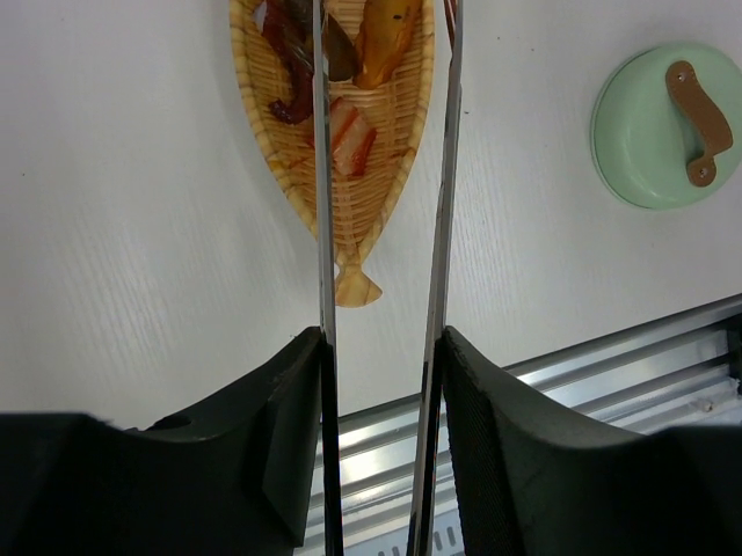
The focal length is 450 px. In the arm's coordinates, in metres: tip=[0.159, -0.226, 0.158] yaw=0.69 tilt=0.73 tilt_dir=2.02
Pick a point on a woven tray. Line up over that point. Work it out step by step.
Woven tray: pixel (395, 109)
Spot straight below the gripper: (345, 287)
Error right in the image ~ 0.034 m
Error up in the image ~ 0.096 m
Image right, in the arm's axes = (cos(yaw), sin(yaw)) = (cos(0.69), sin(0.69)) = (0.771, 0.637)
Image up, in the arm's axes = (-sin(yaw), cos(yaw)) = (-0.637, 0.771)
Move = error right * image right + error up * image up = 0.034 * (0.771, 0.637) + 0.096 * (-0.637, 0.771) = (-0.035, 0.096) m
Target = tip + move = (0.159, -0.226) + (-0.035, 0.096) = (0.124, -0.130) m
Length of the move = sqrt((-0.035)**2 + 0.096**2) = 0.102 m
Lined up before moving (within 0.02 m)? 0.102 >= 0.02, so no
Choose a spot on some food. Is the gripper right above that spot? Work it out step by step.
Food: pixel (385, 37)
Spot straight below the gripper: (345, 287)
Error right in the image ~ 0.026 m
Error up in the image ~ 0.133 m
Image right, in the arm's axes = (cos(yaw), sin(yaw)) = (cos(0.69), sin(0.69)) = (0.771, 0.637)
Image up, in the arm's axes = (-sin(yaw), cos(yaw)) = (-0.637, 0.771)
Move = error right * image right + error up * image up = 0.026 * (0.771, 0.637) + 0.133 * (-0.637, 0.771) = (-0.065, 0.119) m
Target = tip + move = (0.159, -0.226) + (-0.065, 0.119) = (0.094, -0.107) m
Length of the move = sqrt((-0.065)**2 + 0.119**2) = 0.136 m
Lined up (within 0.02 m)? 0.136 >= 0.02, so no
